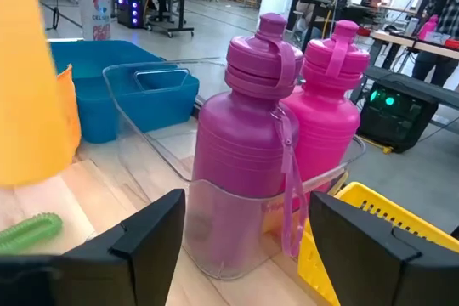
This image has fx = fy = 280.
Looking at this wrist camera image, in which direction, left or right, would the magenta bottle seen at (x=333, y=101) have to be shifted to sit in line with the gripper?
Left.
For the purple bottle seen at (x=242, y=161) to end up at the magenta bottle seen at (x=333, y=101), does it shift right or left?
Right.
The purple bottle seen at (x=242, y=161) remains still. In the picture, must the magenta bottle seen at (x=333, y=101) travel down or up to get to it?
Down.
